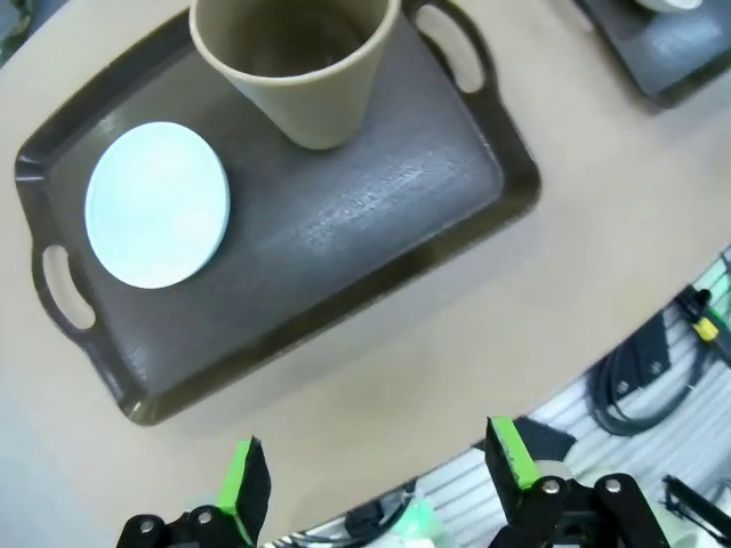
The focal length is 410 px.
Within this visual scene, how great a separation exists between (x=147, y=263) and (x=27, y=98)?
22.8 cm

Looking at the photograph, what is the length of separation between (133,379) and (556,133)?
0.42 metres

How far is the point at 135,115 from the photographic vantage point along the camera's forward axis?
285 mm

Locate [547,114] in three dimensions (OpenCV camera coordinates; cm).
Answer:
(16.5, -14.8, 32.0)

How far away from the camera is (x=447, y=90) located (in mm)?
306

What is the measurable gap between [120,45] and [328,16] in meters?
0.20

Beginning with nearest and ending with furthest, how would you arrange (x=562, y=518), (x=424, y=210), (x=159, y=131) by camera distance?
1. (x=562, y=518)
2. (x=159, y=131)
3. (x=424, y=210)

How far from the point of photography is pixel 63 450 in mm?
311

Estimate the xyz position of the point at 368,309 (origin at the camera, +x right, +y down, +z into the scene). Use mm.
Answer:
(7, 21, 325)

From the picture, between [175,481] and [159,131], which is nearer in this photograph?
[159,131]

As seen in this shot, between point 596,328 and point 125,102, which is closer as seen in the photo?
point 125,102

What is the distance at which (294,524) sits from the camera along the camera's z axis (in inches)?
13.51

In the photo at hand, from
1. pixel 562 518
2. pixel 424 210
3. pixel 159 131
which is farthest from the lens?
pixel 424 210

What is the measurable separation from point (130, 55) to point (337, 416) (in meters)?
0.36

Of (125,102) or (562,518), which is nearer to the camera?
(562,518)

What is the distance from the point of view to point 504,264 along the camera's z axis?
33.1 cm

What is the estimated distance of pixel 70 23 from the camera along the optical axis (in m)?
0.27

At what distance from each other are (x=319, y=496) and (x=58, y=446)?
0.869ft

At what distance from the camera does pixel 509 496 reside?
100mm

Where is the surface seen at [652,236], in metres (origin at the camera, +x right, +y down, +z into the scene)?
(0.297, -0.046, 0.346)

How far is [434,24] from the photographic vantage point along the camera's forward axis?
30.0 centimetres

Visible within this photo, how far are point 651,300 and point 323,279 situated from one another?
33.0 cm

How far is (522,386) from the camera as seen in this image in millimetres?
348
